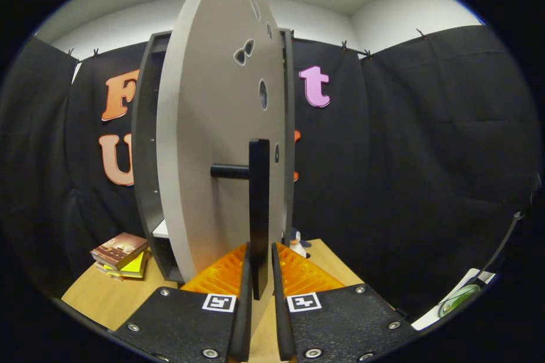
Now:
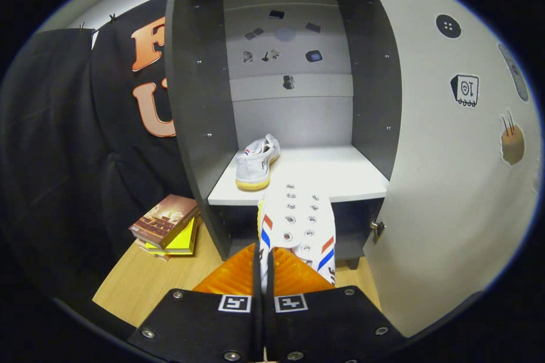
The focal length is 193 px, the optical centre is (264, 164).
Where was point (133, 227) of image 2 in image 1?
[93, 252]
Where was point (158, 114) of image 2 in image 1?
[118, 165]
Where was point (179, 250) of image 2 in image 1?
[132, 273]
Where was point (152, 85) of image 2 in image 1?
[115, 138]
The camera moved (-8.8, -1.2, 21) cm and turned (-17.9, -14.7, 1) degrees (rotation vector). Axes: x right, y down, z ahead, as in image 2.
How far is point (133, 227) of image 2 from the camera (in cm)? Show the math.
Same point in image 1: (93, 252)
Lens distortion: too large to triangulate
Depth by eye ≈ 51.6 cm
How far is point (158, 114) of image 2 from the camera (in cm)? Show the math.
Same point in image 1: (118, 165)
Lens distortion: too large to triangulate
Depth by eye ≈ 71.1 cm
